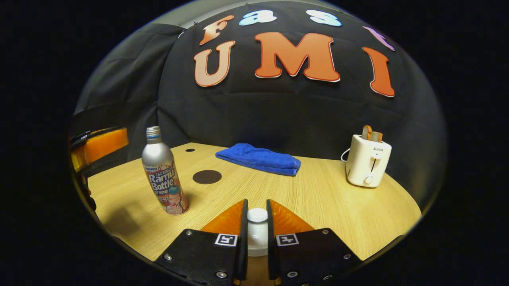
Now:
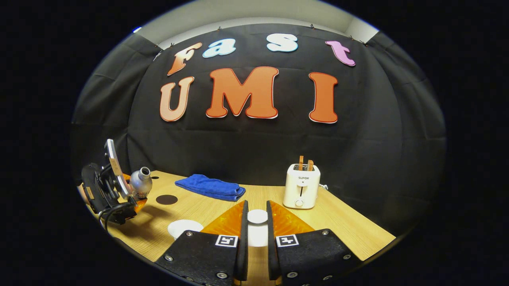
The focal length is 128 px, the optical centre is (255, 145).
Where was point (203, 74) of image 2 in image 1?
[245, 39]
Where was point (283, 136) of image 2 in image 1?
[346, 103]
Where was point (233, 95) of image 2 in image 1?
[287, 56]
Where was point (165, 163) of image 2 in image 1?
[202, 133]
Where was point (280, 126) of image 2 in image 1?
[341, 91]
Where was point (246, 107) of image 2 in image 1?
[304, 67]
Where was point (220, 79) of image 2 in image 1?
[268, 41]
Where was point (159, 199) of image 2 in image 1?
[197, 177]
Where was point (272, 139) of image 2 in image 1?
[334, 105]
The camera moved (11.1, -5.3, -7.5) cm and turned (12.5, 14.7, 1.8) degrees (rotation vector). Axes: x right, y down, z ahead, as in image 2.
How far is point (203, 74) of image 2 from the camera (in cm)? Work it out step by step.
Same point in image 1: (245, 39)
Lens distortion: too large to triangulate
Depth by eye ≈ 56.8 cm
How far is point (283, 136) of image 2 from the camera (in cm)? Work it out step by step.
Same point in image 1: (346, 103)
Lens distortion: too large to triangulate
Depth by eye ≈ 56.6 cm
